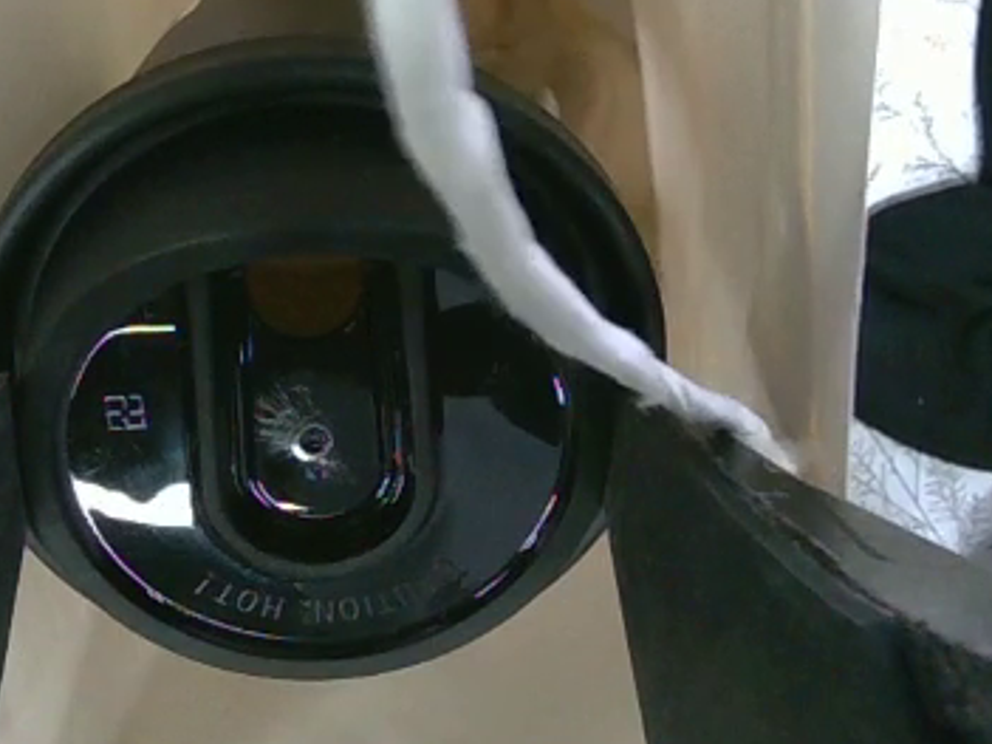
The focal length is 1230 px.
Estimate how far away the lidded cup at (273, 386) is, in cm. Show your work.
Physical size ≈ 7.9 cm
Edges: (94, 106), (443, 651)
Size in the image = √((443 - 94)² + (651 - 106)²) = 647 px
Depth = focal length × physical size / size in the image = 1230 × 7.9 / 647 = 15.0 cm
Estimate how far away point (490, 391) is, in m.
0.141
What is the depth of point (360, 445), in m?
0.146
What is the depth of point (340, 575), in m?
0.149
